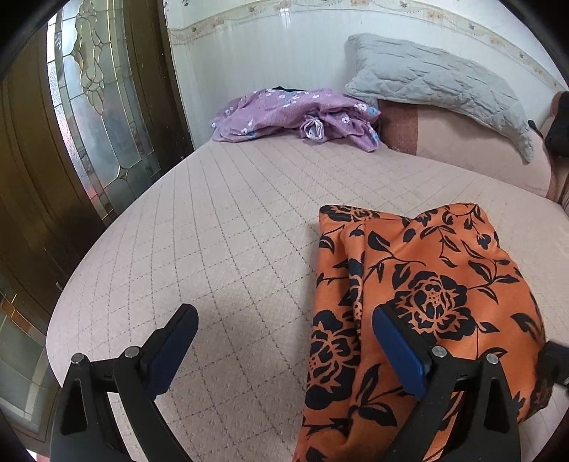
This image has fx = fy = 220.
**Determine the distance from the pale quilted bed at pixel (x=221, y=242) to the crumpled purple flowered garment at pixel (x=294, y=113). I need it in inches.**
14.5 inches

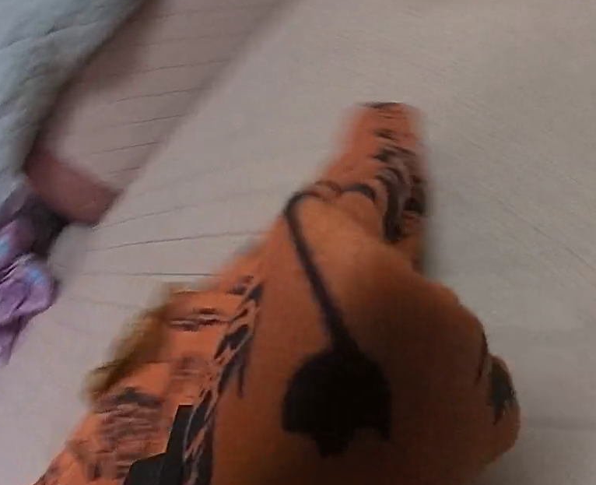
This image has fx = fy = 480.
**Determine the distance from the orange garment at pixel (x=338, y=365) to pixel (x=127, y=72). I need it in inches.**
23.2 inches

